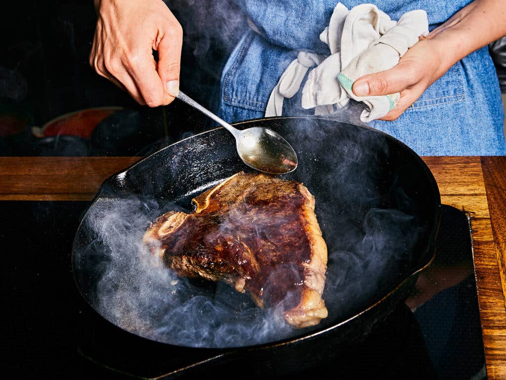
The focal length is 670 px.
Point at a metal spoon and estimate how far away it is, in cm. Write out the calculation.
Location: (256, 145)
Opposite edges: (178, 95), (294, 169)
Span in pixels = √((294 − 178)² + (169 − 95)²) = 138 px
Physical span ≈ 13.2 cm
Depth = focal length × physical span ÷ span in pixels = 670 × 13.2 ÷ 138 = 64.1 cm
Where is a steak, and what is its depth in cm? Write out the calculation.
Location: (250, 243)
Opposite edges: (167, 213), (324, 270)
Span in pixels = √((324 − 167)² + (270 − 213)²) = 167 px
Physical span ≈ 13.9 cm
Depth = focal length × physical span ÷ span in pixels = 670 × 13.9 ÷ 167 = 55.8 cm
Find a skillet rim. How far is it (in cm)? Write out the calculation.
Location: (314, 333)
Opposite edges: (73, 277), (440, 216)
Span in pixels = √((440 − 73)² + (277 − 216)²) = 372 px
Physical span ≈ 26.3 cm
Depth = focal length × physical span ÷ span in pixels = 670 × 26.3 ÷ 372 = 47.4 cm
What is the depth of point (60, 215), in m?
0.650
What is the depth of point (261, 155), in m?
0.642
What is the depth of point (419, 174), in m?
0.557
